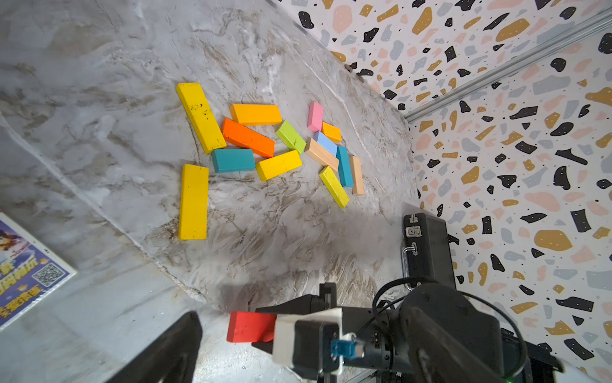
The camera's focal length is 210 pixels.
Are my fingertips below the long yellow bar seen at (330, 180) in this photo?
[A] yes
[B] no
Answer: A
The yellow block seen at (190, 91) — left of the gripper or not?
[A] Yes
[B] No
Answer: A
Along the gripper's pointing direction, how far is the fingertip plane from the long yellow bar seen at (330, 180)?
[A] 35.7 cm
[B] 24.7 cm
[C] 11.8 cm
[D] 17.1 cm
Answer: A
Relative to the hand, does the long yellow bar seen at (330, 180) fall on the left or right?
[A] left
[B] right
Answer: B
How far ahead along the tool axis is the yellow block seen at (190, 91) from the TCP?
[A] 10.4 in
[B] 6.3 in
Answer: A
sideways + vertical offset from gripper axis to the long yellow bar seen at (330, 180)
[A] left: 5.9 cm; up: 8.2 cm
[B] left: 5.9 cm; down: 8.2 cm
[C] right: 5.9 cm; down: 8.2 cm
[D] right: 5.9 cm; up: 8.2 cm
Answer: C
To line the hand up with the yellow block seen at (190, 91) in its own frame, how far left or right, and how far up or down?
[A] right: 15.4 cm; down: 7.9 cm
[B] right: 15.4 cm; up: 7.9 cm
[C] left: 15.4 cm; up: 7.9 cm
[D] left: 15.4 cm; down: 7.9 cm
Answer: C
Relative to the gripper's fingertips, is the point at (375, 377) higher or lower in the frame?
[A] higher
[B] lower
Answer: B
